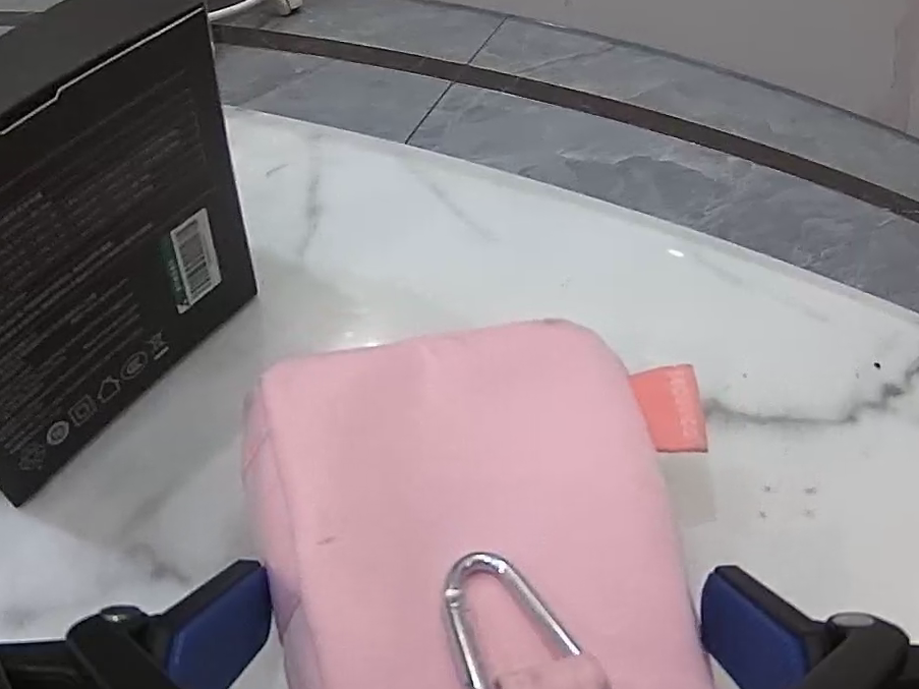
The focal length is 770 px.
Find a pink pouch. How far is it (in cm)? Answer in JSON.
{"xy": [387, 464], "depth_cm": 13.0}
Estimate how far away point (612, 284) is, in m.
0.243
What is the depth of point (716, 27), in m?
1.075
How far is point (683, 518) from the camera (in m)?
0.194
